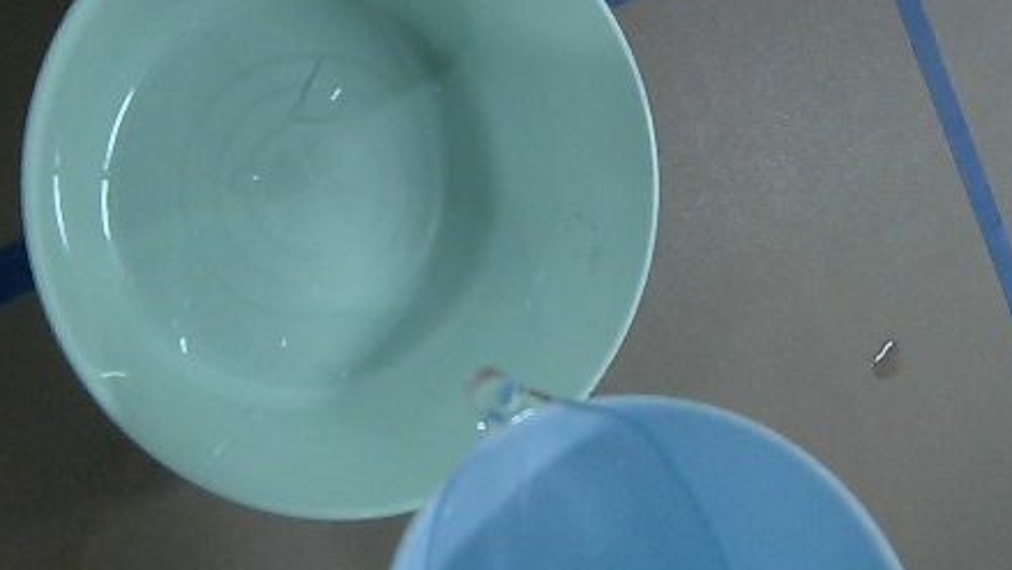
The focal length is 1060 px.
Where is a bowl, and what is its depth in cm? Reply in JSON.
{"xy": [342, 153], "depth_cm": 23.2}
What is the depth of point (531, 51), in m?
0.23
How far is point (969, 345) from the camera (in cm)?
33.0
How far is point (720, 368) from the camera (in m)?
0.28
